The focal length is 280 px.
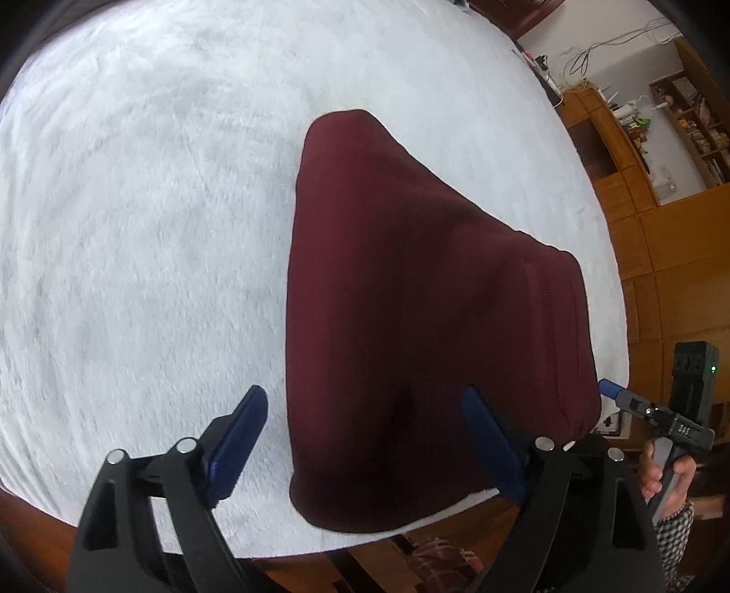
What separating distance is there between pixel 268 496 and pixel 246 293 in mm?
124

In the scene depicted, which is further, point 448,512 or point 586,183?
point 586,183

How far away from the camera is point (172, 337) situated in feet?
0.41

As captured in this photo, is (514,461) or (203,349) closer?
(514,461)

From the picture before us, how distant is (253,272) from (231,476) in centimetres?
11.4

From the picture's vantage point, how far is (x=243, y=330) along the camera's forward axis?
14.8cm

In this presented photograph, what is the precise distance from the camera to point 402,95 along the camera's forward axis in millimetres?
255

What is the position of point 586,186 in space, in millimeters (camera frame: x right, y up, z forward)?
(582, 321, 501)

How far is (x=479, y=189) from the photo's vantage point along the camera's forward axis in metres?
0.26

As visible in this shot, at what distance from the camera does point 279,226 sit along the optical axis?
0.17 metres

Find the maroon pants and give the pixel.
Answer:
(410, 319)

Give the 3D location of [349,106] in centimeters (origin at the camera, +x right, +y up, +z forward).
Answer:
(-1.2, 18.6, 20.8)

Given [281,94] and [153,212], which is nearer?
[153,212]

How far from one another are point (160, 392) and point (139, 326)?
0.04 metres

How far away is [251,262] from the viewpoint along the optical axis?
0.506 feet

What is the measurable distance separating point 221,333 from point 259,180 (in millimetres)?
100

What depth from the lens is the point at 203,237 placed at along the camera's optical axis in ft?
0.46

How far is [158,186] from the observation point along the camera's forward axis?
4.99 inches
